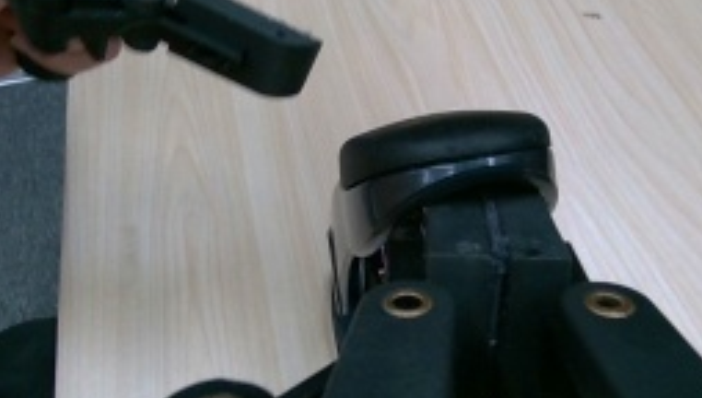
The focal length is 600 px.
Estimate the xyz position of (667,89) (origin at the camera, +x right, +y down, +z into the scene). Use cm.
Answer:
(22.1, -7.6, 39.4)

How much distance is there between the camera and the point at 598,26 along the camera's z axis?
43.1 cm

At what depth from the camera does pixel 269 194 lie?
1.211 feet

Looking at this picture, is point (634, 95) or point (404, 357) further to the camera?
point (634, 95)

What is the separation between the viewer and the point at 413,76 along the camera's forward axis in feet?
1.359

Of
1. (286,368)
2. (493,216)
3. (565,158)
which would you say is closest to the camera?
(493,216)

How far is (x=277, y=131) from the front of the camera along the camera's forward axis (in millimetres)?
396

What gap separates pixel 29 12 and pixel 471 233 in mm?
132

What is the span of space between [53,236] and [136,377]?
88.3 cm

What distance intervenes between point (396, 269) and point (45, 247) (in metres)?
1.133

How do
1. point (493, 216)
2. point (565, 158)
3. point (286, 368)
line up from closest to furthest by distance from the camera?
point (493, 216) < point (286, 368) < point (565, 158)

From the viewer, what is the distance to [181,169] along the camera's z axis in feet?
1.259

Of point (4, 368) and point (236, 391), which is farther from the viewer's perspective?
point (4, 368)

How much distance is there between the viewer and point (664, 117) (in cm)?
38.1

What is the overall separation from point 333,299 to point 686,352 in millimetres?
264

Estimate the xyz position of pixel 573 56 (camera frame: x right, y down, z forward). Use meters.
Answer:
(0.161, -0.103, 0.416)

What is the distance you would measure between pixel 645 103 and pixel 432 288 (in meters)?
0.375

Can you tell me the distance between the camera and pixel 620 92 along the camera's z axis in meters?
0.395

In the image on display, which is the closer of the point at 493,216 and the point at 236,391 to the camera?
the point at 236,391

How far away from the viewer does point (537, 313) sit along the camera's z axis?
78 millimetres

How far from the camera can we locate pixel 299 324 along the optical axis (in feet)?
1.061

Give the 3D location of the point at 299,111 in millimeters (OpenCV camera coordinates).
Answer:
(-33, -58, 403)

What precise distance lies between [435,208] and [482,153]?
0.012m
